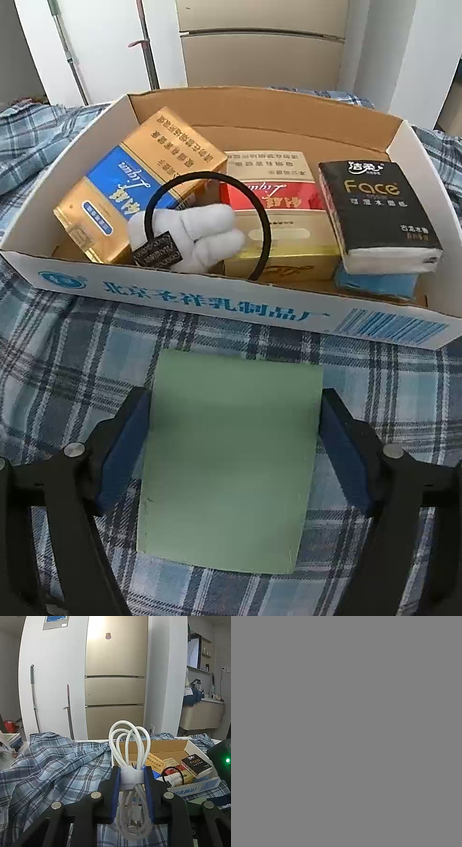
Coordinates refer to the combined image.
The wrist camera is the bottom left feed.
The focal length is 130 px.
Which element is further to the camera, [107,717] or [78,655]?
[78,655]

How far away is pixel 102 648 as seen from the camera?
91.2 centimetres

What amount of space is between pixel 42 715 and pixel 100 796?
5.621ft

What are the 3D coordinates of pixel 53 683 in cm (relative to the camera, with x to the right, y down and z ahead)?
(-75.4, -56.7, 138.3)

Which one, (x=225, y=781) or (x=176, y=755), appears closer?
(x=225, y=781)

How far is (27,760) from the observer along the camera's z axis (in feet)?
0.897

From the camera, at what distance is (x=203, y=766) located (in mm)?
234

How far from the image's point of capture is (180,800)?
65mm

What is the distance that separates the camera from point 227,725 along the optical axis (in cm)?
149.6

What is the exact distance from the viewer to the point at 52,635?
1.141 metres

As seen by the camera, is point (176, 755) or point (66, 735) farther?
point (66, 735)

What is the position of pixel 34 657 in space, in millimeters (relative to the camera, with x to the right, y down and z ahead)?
(-1021, -896, 1201)

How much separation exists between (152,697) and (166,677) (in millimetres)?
373

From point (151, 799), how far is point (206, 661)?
7.737 feet

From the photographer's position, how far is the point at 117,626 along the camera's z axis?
84.4 cm

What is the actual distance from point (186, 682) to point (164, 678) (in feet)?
0.903

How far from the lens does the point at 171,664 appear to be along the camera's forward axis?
1120 mm
